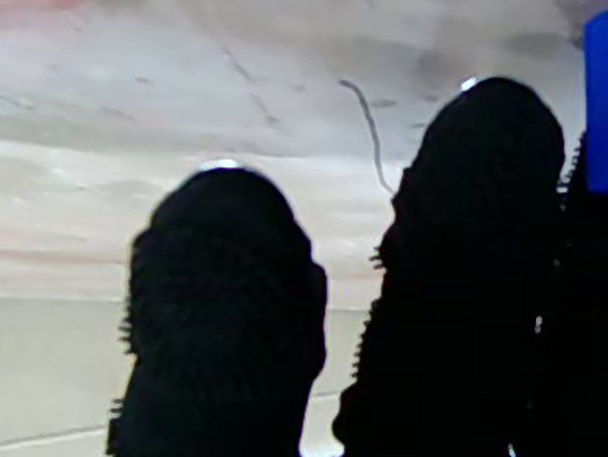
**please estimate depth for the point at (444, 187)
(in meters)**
0.091 m

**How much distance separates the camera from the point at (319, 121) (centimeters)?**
13.6 cm

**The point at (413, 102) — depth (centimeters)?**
12.2 cm

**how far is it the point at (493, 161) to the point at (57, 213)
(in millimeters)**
153 mm

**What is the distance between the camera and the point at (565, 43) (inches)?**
3.6 in

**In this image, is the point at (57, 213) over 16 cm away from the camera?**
yes

